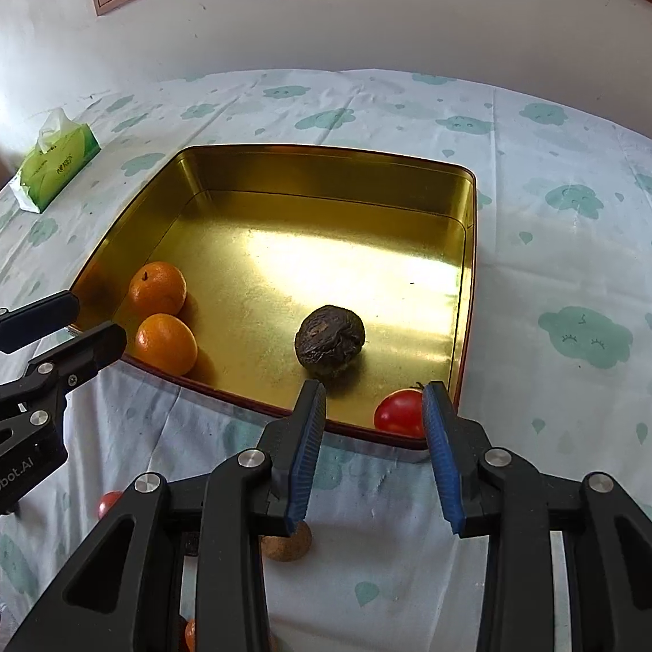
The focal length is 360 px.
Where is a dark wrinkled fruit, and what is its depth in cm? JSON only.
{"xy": [332, 334], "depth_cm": 17.1}
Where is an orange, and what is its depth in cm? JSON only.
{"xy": [165, 345], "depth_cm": 16.9}
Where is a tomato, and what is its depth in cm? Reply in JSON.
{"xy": [398, 414], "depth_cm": 15.0}
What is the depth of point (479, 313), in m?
0.213
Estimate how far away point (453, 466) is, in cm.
7.1
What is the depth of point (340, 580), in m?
0.129
